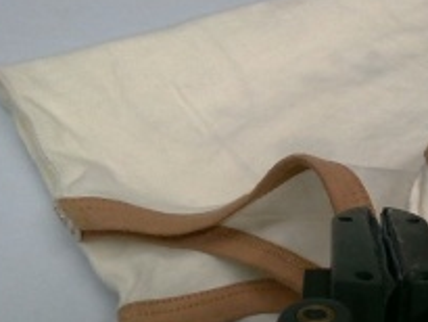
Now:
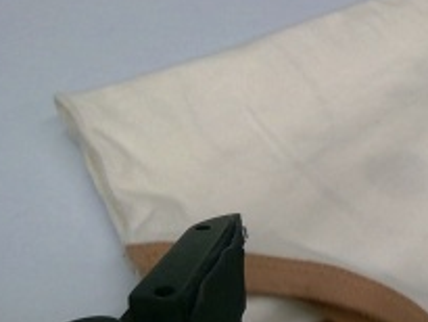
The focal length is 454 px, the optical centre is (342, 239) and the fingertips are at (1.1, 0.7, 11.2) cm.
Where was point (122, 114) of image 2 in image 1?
[52, 85]
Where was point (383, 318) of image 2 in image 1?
[292, 278]
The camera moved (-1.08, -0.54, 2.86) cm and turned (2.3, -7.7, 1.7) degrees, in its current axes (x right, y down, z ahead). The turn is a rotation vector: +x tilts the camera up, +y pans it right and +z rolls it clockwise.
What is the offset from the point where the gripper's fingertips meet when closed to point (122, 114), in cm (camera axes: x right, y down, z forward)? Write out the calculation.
Same point in image 1: (52, 85)
Lens distortion: small
Corrected for the turn = (52, 85) rotated by (-2.3, 7.7, -1.7) degrees = (131, 122)
Disparity in x = 131 - 122 = 9 px, too small to triangulate
Depth ≈ 16.7 cm
Right of the camera = (x - centre x) × depth / focal length = (122 - 342) × 16.7 / 454 = -8.1 cm
Down from the camera = (y - centre y) × depth / focal length = (114 - 239) × 16.7 / 454 = -4.6 cm
From the fingertips = (right, down, depth) - fingertips = (-8.1, -4.6, 16.7) - (1.1, 0.7, 11.2) = (-9.2, -5.3, 5.5) cm
Would closing now pinch that exact spot? no
